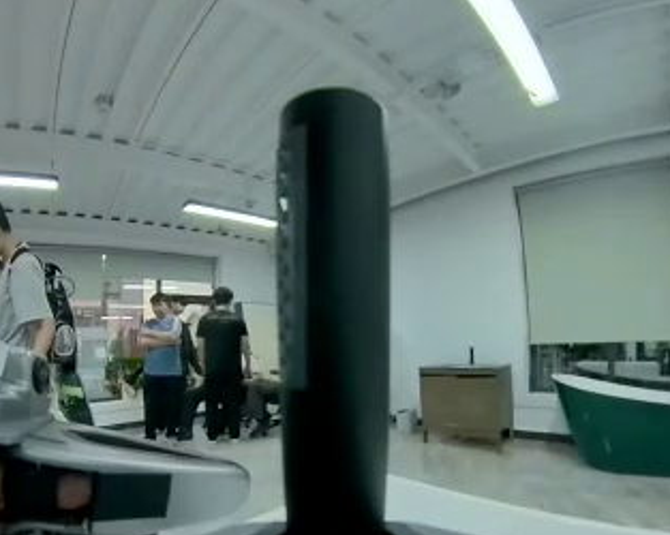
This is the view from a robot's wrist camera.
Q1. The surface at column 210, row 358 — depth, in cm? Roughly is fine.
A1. 299 cm

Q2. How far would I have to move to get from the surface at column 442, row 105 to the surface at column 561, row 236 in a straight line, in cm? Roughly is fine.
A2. 159 cm

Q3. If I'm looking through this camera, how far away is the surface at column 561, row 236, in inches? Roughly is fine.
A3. 108 in

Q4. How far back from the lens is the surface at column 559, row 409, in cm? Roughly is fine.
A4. 238 cm

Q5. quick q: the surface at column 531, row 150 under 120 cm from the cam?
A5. no

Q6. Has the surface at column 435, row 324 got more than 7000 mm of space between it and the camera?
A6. no

